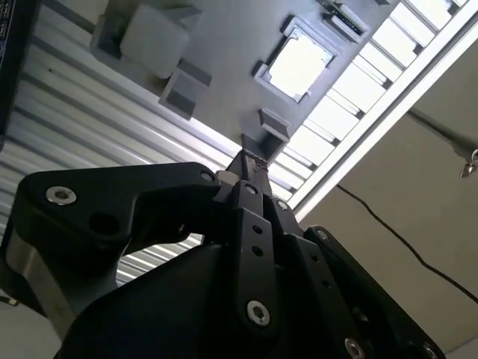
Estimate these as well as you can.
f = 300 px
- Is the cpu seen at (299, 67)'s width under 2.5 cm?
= no
